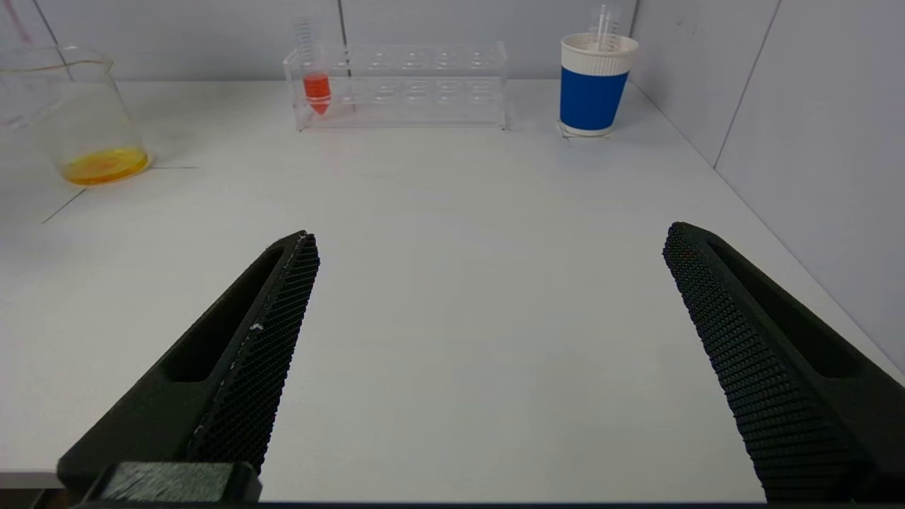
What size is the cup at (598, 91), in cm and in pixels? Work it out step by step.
Physical size ≈ 8.7 cm
Opposite edges: (597, 135), (599, 51)
Size in the image = √((599 − 597)² + (135 − 51)²) = 84 px
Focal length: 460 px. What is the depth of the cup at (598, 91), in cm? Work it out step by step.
Distance = focal length × physical size ÷ size in the image = 460 × 8.7 ÷ 84 = 47.6 cm
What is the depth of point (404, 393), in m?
0.250
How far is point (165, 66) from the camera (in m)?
0.655
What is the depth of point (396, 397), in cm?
24.9
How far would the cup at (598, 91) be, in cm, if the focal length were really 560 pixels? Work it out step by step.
Distance = focal length × physical size ÷ size in the image = 560 × 8.7 ÷ 84 = 58.0 cm
